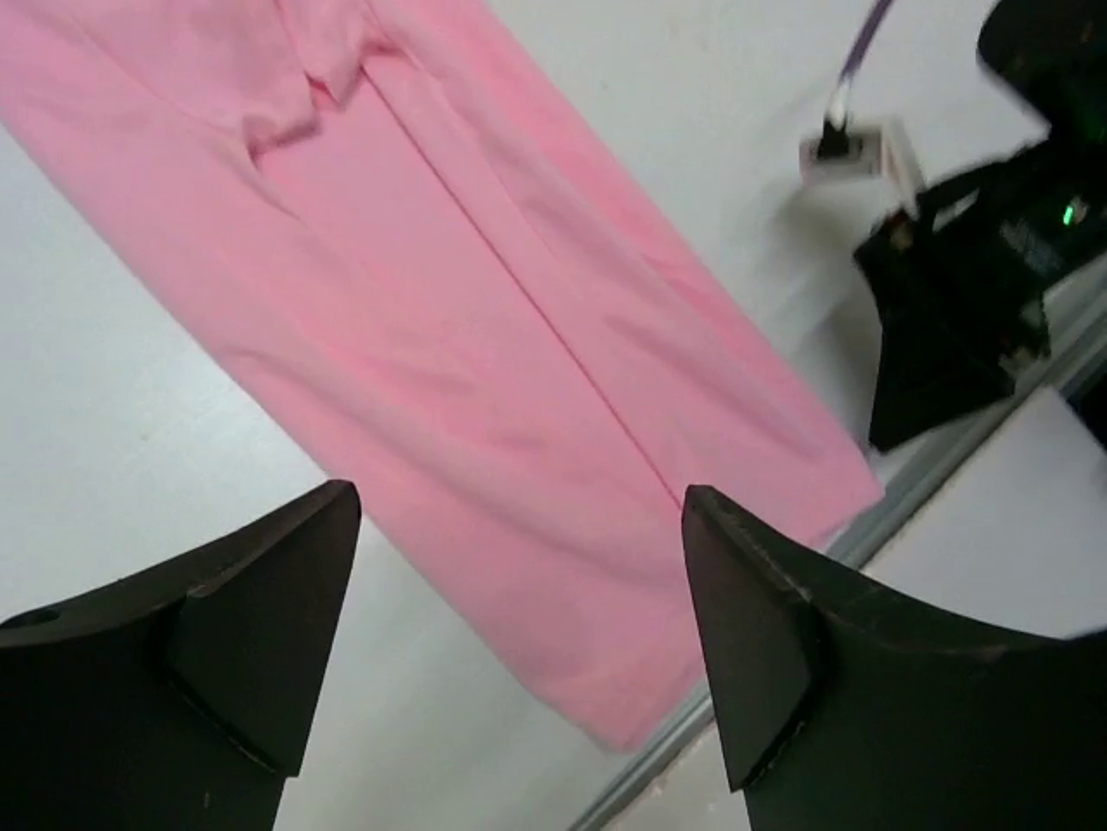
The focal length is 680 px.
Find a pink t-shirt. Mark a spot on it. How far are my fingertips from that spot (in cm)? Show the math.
Where the fingertips would meet: at (515, 498), depth ≈ 14.9 cm
Pink t-shirt: at (519, 329), depth ≈ 37.7 cm
Forward = object depth − fingertip depth = 37.7 − 14.9 = 22.8 cm
Right of the fingertips ≈ -0.6 cm
Down from the fingertips ≈ -6.8 cm
Distance = √(forward² + right² + down²) = √(22.8² + (-0.6)² + (-6.8)²) = 23.8 cm
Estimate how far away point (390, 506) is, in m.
0.354
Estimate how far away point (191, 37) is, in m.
0.369
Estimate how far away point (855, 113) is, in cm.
43.8
